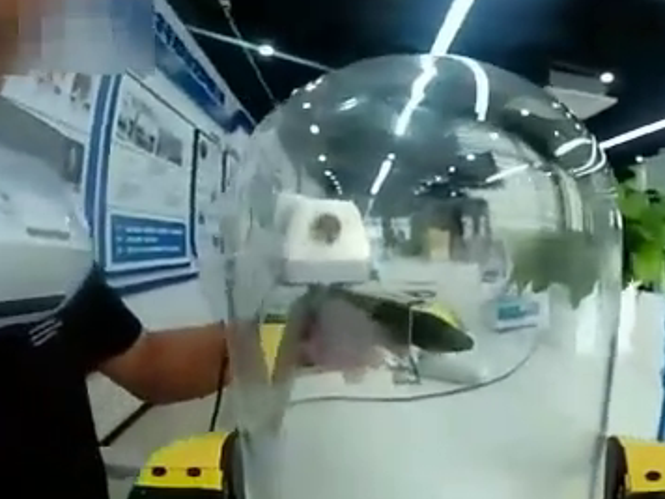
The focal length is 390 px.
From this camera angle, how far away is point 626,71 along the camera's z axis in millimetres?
2678

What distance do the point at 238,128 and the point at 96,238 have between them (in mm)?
2811

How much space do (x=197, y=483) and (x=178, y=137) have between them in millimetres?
2967

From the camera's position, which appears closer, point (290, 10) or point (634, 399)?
point (634, 399)

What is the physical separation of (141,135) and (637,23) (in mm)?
3641

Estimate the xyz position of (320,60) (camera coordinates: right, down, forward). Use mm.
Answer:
(-197, -1879, 3672)

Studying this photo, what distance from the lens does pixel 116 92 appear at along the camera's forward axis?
1776mm

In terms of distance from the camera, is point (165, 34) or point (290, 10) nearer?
point (165, 34)

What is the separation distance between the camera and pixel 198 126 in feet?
10.094

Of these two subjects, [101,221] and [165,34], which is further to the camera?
[165,34]

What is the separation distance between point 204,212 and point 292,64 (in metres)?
1.770

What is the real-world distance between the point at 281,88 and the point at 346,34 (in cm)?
137.4

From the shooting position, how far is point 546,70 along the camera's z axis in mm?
3128

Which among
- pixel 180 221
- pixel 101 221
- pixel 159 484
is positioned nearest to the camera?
pixel 159 484

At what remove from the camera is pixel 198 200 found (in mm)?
3174

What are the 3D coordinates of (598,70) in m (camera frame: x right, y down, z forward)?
(2.411, -1.744, 2.827)

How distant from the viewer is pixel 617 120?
11.690 ft

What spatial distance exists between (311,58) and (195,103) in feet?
4.416

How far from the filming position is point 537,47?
111.87 inches

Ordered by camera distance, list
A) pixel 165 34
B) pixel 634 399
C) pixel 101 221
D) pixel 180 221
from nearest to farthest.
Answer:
pixel 634 399 < pixel 101 221 < pixel 165 34 < pixel 180 221

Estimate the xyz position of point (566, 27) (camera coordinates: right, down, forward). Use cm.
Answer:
(179.6, -185.5, 242.9)

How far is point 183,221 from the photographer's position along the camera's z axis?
2885 mm

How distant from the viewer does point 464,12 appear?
2341 mm
